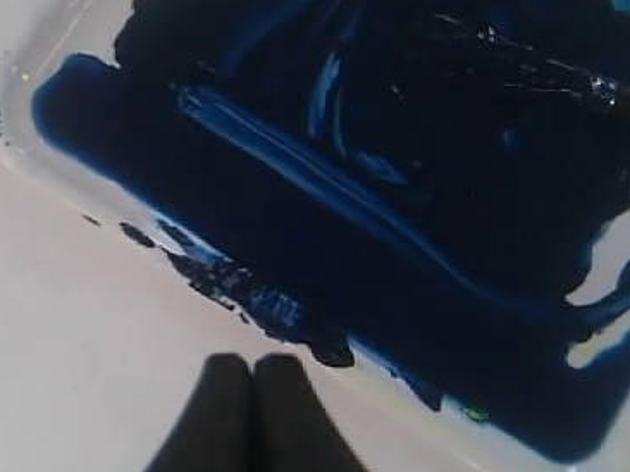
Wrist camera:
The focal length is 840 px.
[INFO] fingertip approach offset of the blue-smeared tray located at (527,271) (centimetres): 17.0
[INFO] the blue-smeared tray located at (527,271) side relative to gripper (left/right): right
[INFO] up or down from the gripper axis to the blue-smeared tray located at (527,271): down
